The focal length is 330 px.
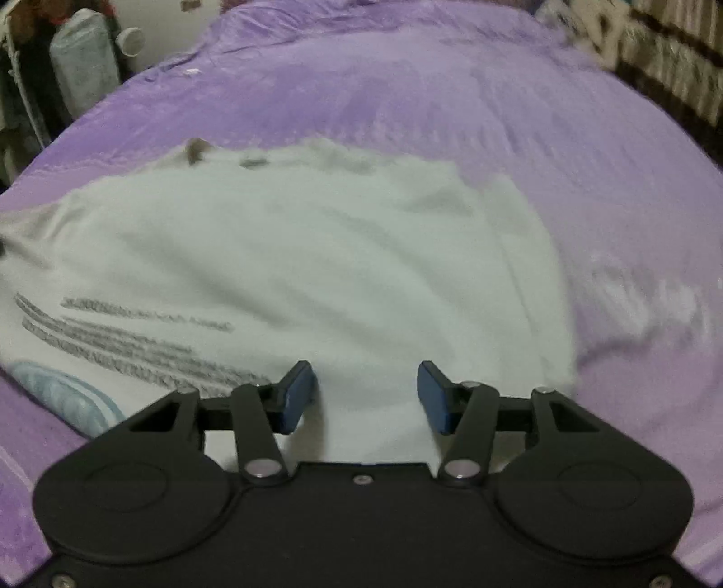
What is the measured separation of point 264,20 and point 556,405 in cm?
161.0

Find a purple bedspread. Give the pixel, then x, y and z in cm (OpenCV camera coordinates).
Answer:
(452,91), at (14.3, -32.8, 45.9)

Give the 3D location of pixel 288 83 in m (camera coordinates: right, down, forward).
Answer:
(-0.139, -0.394, 0.528)

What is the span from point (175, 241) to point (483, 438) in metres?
0.22

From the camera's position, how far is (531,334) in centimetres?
14.7

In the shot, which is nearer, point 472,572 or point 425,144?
point 472,572

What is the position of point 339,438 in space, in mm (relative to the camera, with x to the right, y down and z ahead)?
(-10, 60, 132)

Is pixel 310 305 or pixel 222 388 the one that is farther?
pixel 310 305

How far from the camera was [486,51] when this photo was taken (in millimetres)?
792

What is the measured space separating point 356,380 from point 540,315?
10.1 cm

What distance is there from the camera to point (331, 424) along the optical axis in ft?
0.44

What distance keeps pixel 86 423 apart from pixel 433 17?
1579mm

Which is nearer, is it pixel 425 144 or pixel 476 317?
pixel 476 317

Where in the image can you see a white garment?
(316, 253)

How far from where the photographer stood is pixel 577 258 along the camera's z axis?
214mm

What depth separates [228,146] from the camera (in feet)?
1.21

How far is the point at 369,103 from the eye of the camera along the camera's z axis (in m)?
0.42

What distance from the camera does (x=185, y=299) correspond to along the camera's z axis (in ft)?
0.62

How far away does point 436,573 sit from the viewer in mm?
34
